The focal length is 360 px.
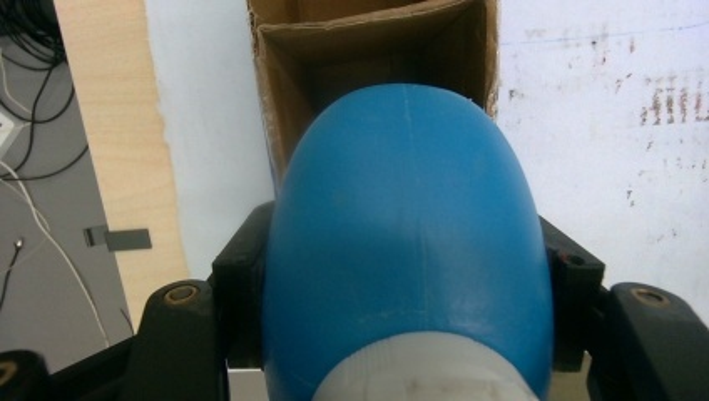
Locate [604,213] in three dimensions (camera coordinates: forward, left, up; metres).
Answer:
(0.334, -0.232, -0.011)

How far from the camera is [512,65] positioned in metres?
0.308

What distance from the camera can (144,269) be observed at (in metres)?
0.376

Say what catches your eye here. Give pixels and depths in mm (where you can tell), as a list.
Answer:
- blue bottle (405, 226): 68 mm
- box (288, 57)

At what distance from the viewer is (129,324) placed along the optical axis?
1.134m

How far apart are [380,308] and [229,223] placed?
12.35 inches

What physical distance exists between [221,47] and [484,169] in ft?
1.005

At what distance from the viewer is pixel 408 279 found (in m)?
0.064

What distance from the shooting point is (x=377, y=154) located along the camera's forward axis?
7.6 centimetres

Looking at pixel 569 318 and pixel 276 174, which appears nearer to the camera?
pixel 569 318

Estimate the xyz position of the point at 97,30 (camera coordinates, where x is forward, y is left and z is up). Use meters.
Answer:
(0.324, 0.231, 0.154)

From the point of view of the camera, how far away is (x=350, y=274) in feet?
0.217

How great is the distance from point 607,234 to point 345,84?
0.280 meters

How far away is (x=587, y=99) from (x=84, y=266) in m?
1.320

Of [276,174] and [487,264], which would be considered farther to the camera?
[276,174]

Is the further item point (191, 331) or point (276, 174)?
point (276, 174)

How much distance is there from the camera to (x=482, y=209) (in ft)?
0.235

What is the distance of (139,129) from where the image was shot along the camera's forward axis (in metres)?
0.342
